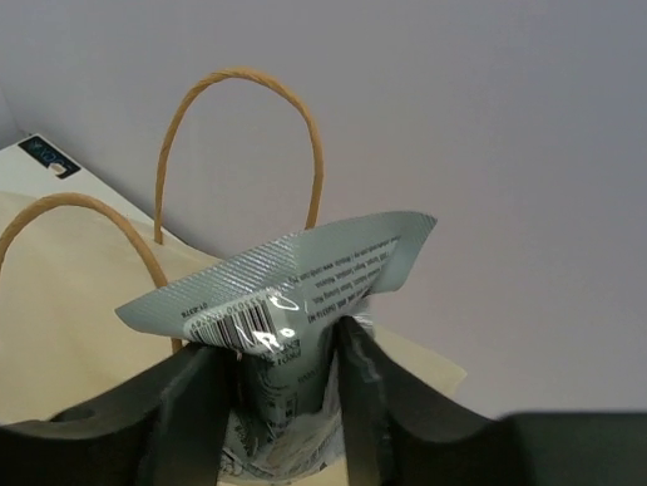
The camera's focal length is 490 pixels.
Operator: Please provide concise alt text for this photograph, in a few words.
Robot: Gripper with packet near paper bag
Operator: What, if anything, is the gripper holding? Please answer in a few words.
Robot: A pale grey-green printed packet
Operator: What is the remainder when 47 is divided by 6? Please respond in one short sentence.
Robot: The remainder is 5.
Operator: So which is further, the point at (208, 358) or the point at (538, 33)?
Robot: The point at (538, 33) is farther.
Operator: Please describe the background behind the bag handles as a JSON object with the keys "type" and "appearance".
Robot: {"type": "wall", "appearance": "plain, pale grey"}
